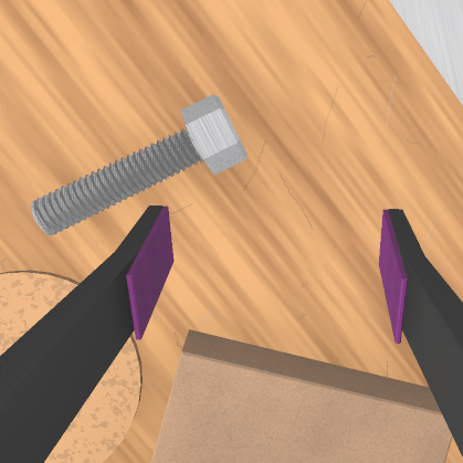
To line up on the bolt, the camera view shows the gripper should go up.
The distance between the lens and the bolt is 213mm.
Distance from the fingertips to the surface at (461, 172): 100mm.
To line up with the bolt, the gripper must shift left.
